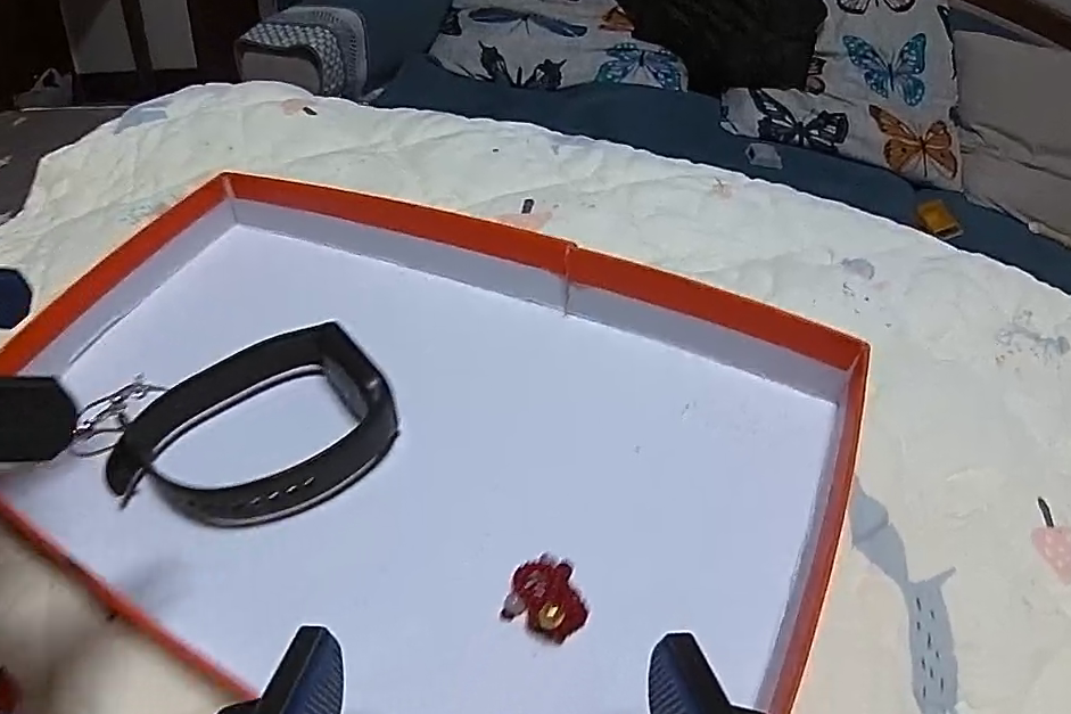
The tray is how far from the camera?
Answer:
7.2 inches
Looking at the picture, what's the actual width of the red knotted ornament?
Answer:
0.9 inches
Estimate the true distance between the red knotted ornament at pixel [546, 597] and the black wristband at pixel [260, 440].
Answer:
4.5 inches
How far from the tray at pixel [830, 514] is the quilt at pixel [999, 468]?
Answer:
4.4 inches
